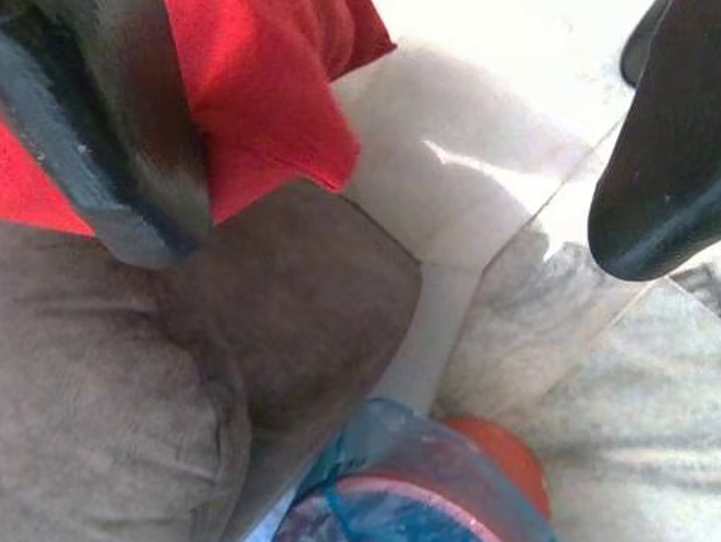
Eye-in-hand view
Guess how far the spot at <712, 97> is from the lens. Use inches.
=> 2.7 in
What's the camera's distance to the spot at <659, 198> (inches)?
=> 3.2 in
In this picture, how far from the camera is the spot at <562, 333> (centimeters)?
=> 70.4 cm
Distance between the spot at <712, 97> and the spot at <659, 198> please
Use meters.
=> 0.016 m
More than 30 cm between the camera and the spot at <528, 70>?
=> yes
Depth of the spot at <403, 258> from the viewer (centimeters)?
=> 65.1 cm
